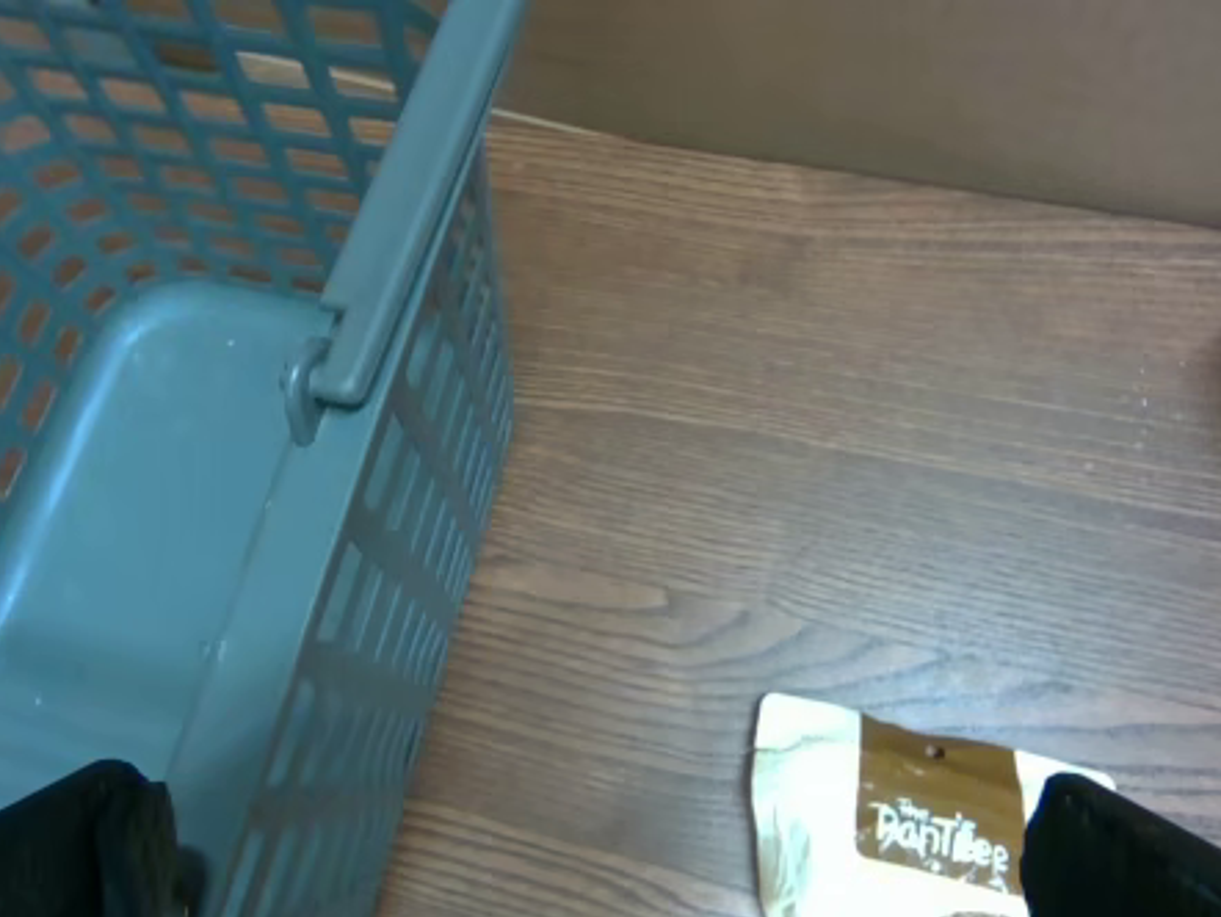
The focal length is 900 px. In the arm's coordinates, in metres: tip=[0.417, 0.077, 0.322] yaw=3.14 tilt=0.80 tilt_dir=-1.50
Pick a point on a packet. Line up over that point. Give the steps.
Packet: at (890, 805)
Spot straight below the gripper: (633, 818)
Offset right in the picture ≈ 0.106 m
Offset up in the picture ≈ 0.006 m
Picture right, in the arm's axes = (cos(yaw), sin(yaw)) = (cos(3.14), sin(3.14)) = (-1.000, 0.002)
Picture up, in the arm's axes = (-sin(yaw), cos(yaw)) = (-0.002, -1.000)
Move = offset right * picture right + offset up * picture up = 0.106 * (-1.000, 0.002) + 0.006 * (-0.002, -1.000) = (-0.106, -0.006) m
New position = tip + move = (0.417, 0.077) + (-0.106, -0.006) = (0.311, 0.071) m
Length of the move = sqrt((-0.106)^2 + (-0.006)^2) = 0.106 m
Lined up before moving (within 0.02 m)? 0.106 >= 0.02, so no
